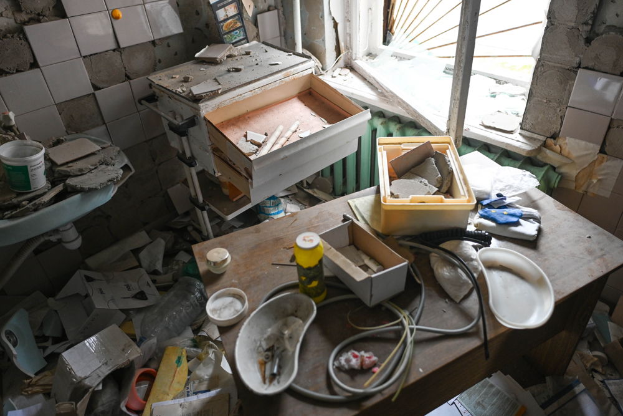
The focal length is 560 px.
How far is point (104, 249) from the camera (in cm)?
238.9
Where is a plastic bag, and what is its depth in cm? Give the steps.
Position in the image: (498, 180)
Opposite edges: (467, 179), (538, 183)
Span in pixels = √((538 - 467)² + (183 - 179)²) = 71 px
Real span ≈ 21.0 cm
Distance from the camera = focal length · real span / span in pixels = 560 · 21.0 / 71 = 165.6 cm
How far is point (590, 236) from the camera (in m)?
1.50
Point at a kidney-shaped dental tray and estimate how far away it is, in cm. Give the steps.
Position in the image: (260, 333)
Opposite edges: (250, 389), (294, 293)
Span in pixels = √((294 - 250)² + (389 - 293)²) = 106 px
Real span ≈ 23.8 cm
Distance from the camera = focal length · real span / span in pixels = 560 · 23.8 / 106 = 125.7 cm
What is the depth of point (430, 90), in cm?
232.1
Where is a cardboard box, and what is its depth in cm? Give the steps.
Position in the image: (102, 300)
Opposite edges: (60, 316), (151, 281)
Span in pixels = √((151 - 60)² + (316 - 281)²) = 97 px
Real span ≈ 38.0 cm
Distance from the camera = focal length · real span / span in pixels = 560 · 38.0 / 97 = 219.4 cm
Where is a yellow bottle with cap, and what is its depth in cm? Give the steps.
Position in the image: (310, 266)
Opposite edges: (305, 232), (316, 302)
Span in pixels = √((316 - 305)² + (302 - 232)²) = 71 px
Real span ≈ 16.4 cm
Distance from the camera = focal length · real span / span in pixels = 560 · 16.4 / 71 = 129.4 cm
